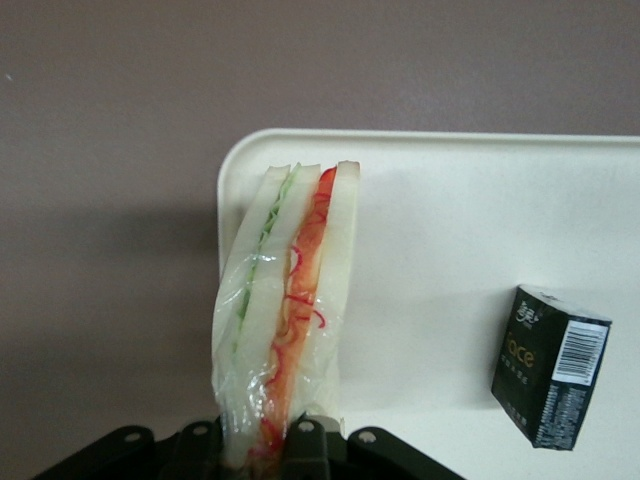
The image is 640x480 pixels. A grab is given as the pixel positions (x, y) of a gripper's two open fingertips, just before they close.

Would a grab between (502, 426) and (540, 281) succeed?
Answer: Yes

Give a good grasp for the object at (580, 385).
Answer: [[511, 427], [543, 284]]

